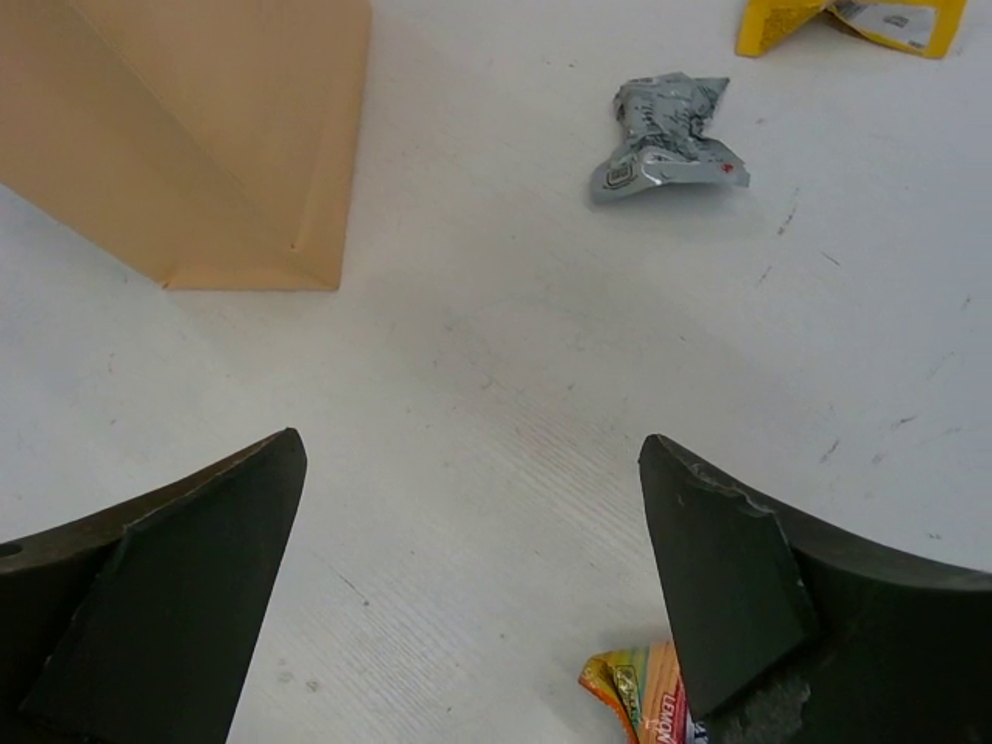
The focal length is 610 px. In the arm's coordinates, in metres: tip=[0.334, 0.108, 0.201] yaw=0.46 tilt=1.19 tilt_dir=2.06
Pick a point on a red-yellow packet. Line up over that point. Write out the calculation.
Red-yellow packet: at (639, 681)
Going straight down, the gripper lands at: (503, 513)
Gap right in the image ≈ 0.061 m
Gap up in the image ≈ -0.074 m
Image right, in the arm's axes = (cos(yaw), sin(yaw)) = (cos(0.46), sin(0.46)) = (0.896, 0.444)
Image up, in the arm's axes = (-sin(yaw), cos(yaw)) = (-0.444, 0.896)
Move = gap right · image right + gap up · image up = 0.061 · (0.896, 0.444) + (-0.074) · (-0.444, 0.896) = (0.088, -0.039) m
Goal = tip + move = (0.334, 0.108) + (0.088, -0.039) = (0.422, 0.069) m
Length of the move = √(0.088² + (-0.039)²) = 0.096 m
Lined up to begin with (within 0.02 m)? 0.096 ≥ 0.02, so no
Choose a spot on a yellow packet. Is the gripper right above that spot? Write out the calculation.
Yellow packet: at (918, 27)
Going straight down, the gripper lands at: (503, 513)
Gap right in the image ≈ 0.249 m
Gap up in the image ≈ 0.285 m
Image right, in the arm's axes = (cos(yaw), sin(yaw)) = (cos(0.46), sin(0.46)) = (0.896, 0.444)
Image up, in the arm's axes = (-sin(yaw), cos(yaw)) = (-0.444, 0.896)
Move = gap right · image right + gap up · image up = 0.249 · (0.896, 0.444) + 0.285 · (-0.444, 0.896) = (0.097, 0.366) m
Goal = tip + move = (0.334, 0.108) + (0.097, 0.366) = (0.431, 0.474) m
Length of the move = √(0.097² + 0.366²) = 0.379 m
Lined up (within 0.02 m)? 0.379 ≥ 0.02, so no
